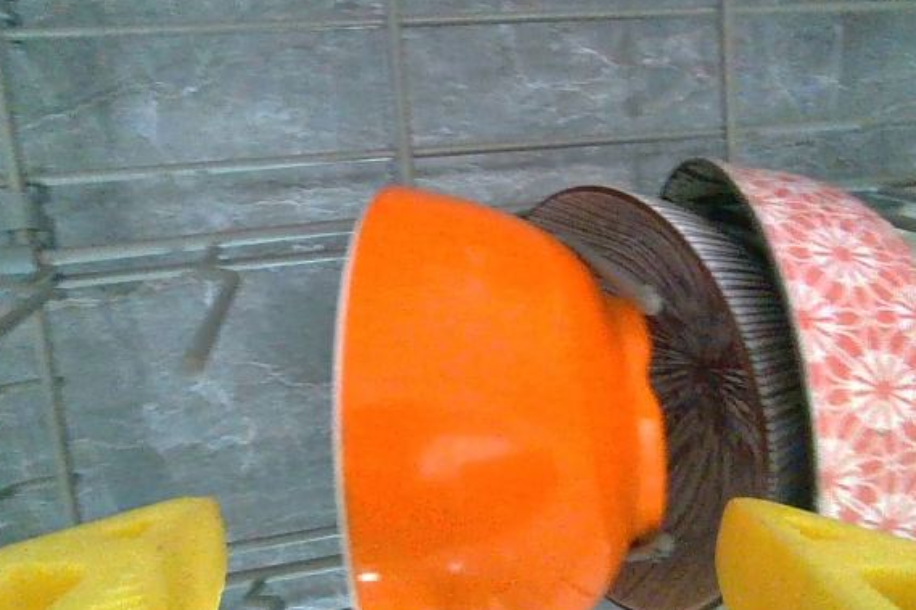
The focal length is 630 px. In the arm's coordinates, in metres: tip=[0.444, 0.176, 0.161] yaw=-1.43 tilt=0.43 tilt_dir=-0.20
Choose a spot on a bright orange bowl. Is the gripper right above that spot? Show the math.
Bright orange bowl: pixel (482, 427)
Spot straight below the gripper: (466, 506)
Gap right in the image ≈ 0.004 m
Gap up in the image ≈ 0.012 m
Image right, in the arm's axes = (cos(yaw), sin(yaw)) = (cos(-1.43), sin(-1.43)) = (0.140, -0.990)
Image up, in the arm's axes = (-sin(yaw), cos(yaw)) = (0.990, 0.140)
Move = gap right × image right + gap up × image up = 0.004 × (0.140, -0.990) + 0.012 × (0.990, 0.140) = (0.012, -0.002) m
Target = tip + move = (0.444, 0.176) + (0.012, -0.002) = (0.456, 0.174) m
Length of the move = √(0.012² + (-0.002)²) = 0.012 m
Lined up (within 0.02 m)? 0.012 < 0.02, so yes
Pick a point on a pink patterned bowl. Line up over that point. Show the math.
Pink patterned bowl: pixel (868, 364)
Spot straight below the gripper: (466, 506)
Gap right in the image ≈ 0.073 m
Gap up in the image ≈ 0.021 m
Image right, in the arm's axes = (cos(yaw), sin(yaw)) = (cos(-1.43), sin(-1.43)) = (0.140, -0.990)
Image up, in the arm's axes = (-sin(yaw), cos(yaw)) = (0.990, 0.140)
Move = gap right × image right + gap up × image up = 0.073 × (0.140, -0.990) + 0.021 × (0.990, 0.140) = (0.031, -0.069) m
Target = tip + move = (0.444, 0.176) + (0.031, -0.069) = (0.475, 0.107) m
Length of the move = √(0.031² + (-0.069)²) = 0.076 m
Lined up before moving (within 0.02 m)? 0.076 ≥ 0.02, so no
